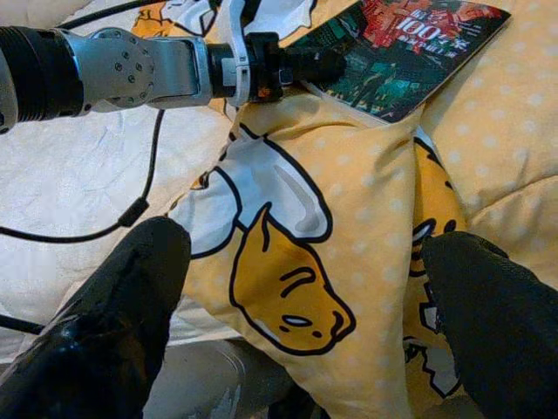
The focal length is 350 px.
Looking at this photo, is point column 171, row 304 farther from the camera than point column 38, row 169? Format: JSON
Answer: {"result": false}
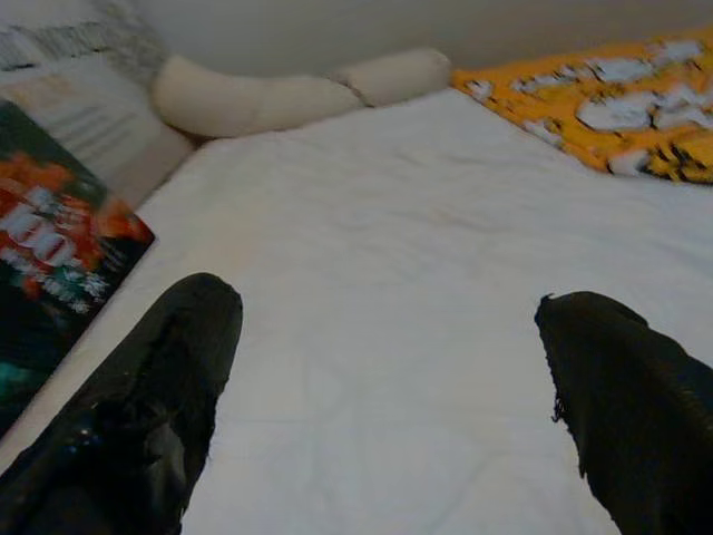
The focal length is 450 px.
Looking at this photo, is point column 607, row 106 farther from the camera than point column 403, row 269? Format: JSON
Answer: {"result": true}
